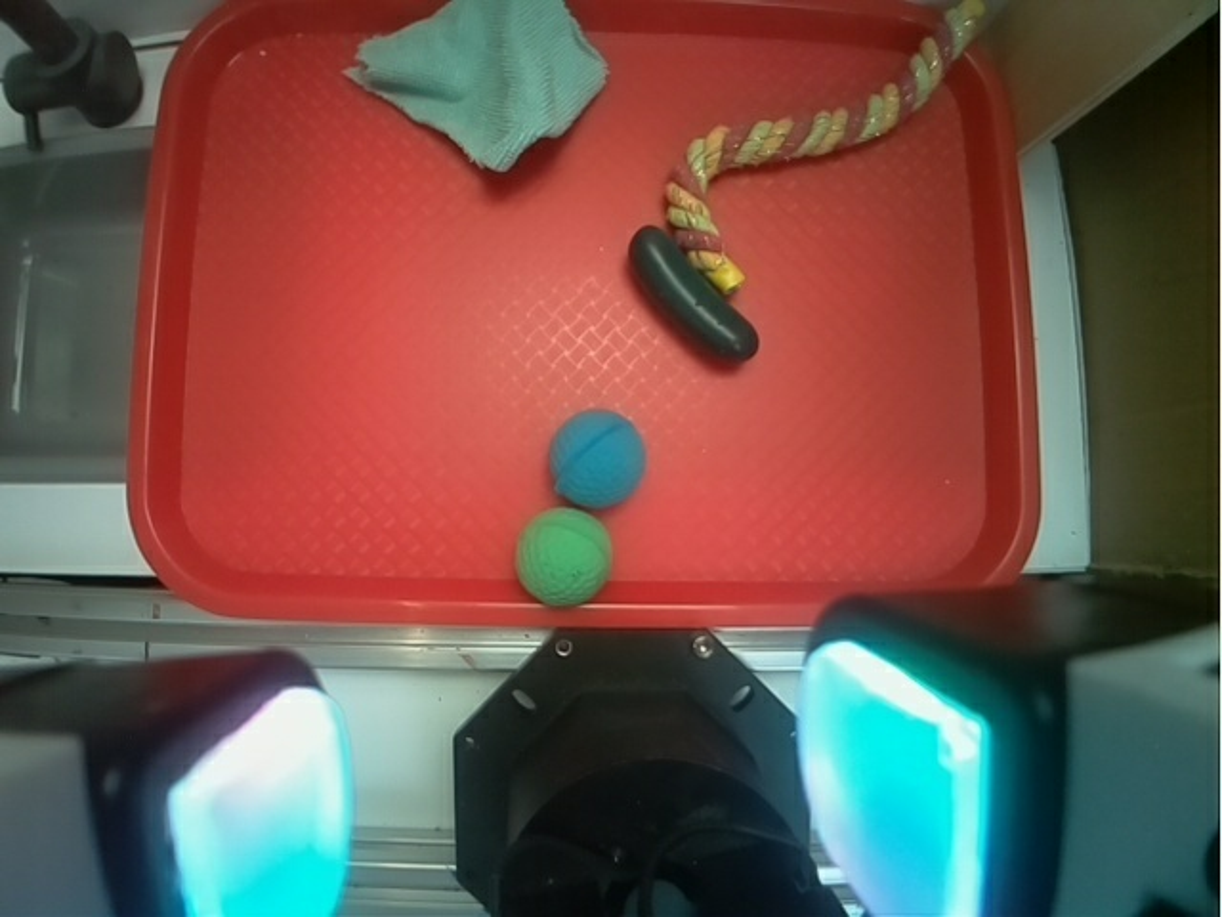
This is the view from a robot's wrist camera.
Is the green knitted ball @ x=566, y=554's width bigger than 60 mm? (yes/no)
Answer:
no
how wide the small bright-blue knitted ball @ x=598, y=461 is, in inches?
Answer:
1.5 in
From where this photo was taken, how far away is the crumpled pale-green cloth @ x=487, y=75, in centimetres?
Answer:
27.5 cm
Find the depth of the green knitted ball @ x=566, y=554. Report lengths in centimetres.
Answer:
24.5 cm
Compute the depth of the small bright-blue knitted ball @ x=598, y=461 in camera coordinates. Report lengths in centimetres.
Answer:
25.0 cm
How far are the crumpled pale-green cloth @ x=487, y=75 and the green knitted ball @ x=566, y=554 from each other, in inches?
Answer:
8.5 in
